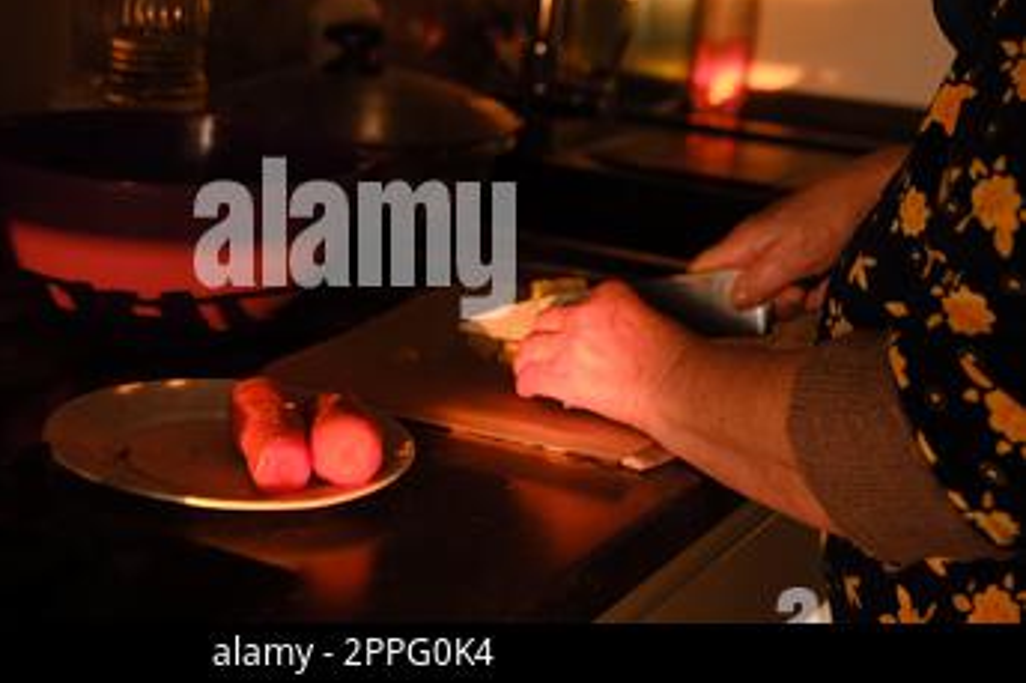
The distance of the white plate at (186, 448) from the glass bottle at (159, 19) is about 0.53 metres.
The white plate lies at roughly 1.79 metres from the camera.
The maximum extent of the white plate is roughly 0.22 metres.
